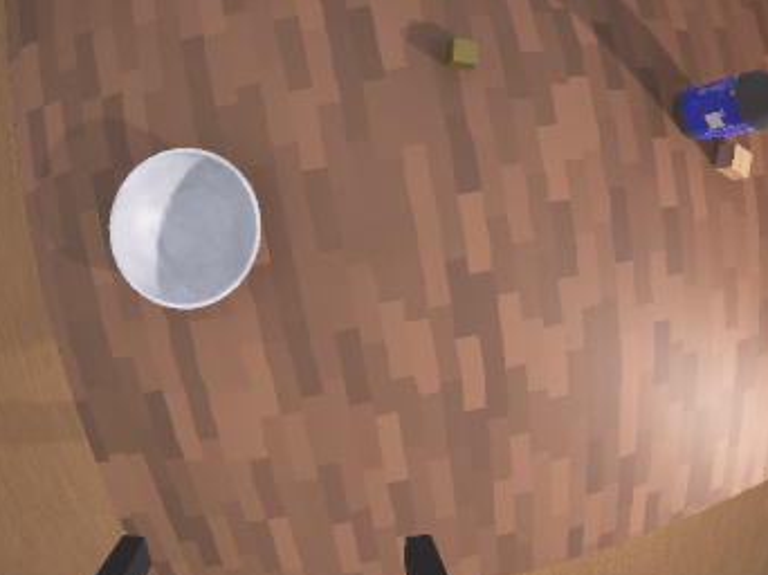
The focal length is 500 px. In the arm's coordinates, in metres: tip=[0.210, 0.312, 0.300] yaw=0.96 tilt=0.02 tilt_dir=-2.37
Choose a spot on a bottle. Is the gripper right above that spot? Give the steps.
Bottle: pixel (744, 104)
Going straight down, the gripper lands at: (314, 330)
Gap right in the picture: about 0.325 m
Gap up in the picture: about 0.185 m
Picture right, in the arm's axes = (cos(yaw), sin(yaw)) = (cos(0.96), sin(0.96)) = (0.574, 0.819)
Picture up, in the arm's axes = (-sin(yaw), cos(yaw)) = (-0.819, 0.574)
Move = gap right * picture right + gap up * picture up = 0.325 * (0.574, 0.819) + 0.185 * (-0.819, 0.574) = (0.035, 0.372) m
Target = tip + move = (0.210, 0.312) + (0.035, 0.372) = (0.245, 0.684) m
Length of the move = sqrt(0.035^2 + 0.372^2) = 0.374 m
Lined up (within 0.02 m)? 0.374 >= 0.02, so no
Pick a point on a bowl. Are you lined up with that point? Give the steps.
Bowl: pixel (185, 227)
Going straight down, the gripper lands at: (314, 330)
Gap right in the picture: about -0.098 m
Gap up in the picture: about 0.085 m
Picture right, in the arm's axes = (cos(yaw), sin(yaw)) = (cos(0.96), sin(0.96)) = (0.574, 0.819)
Picture up, in the arm's axes = (-sin(yaw), cos(yaw)) = (-0.819, 0.574)
Move = gap right * picture right + gap up * picture up = -0.098 * (0.574, 0.819) + 0.085 * (-0.819, 0.574) = (-0.126, -0.031) m
Target = tip + move = (0.210, 0.312) + (-0.126, -0.031) = (0.084, 0.281) m
Length of the move = sqrt((-0.126)^2 + (-0.031)^2) = 0.130 m
Lined up (within 0.02 m)? 0.130 >= 0.02, so no
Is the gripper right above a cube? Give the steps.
Cube: pixel (463, 55)
Going straight down, the gripper lands at: (314, 330)
Gap right in the picture: about 0.117 m
Gap up in the picture: about 0.211 m
Picture right, in the arm's axes = (cos(yaw), sin(yaw)) = (cos(0.96), sin(0.96)) = (0.574, 0.819)
Picture up, in the arm's axes = (-sin(yaw), cos(yaw)) = (-0.819, 0.574)
Move = gap right * picture right + gap up * picture up = 0.117 * (0.574, 0.819) + 0.211 * (-0.819, 0.574) = (-0.106, 0.217) m
Target = tip + move = (0.210, 0.312) + (-0.106, 0.217) = (0.104, 0.529) m
Length of the move = sqrt((-0.106)^2 + 0.217^2) = 0.242 m
Lined up (within 0.02 m)? 0.242 >= 0.02, so no
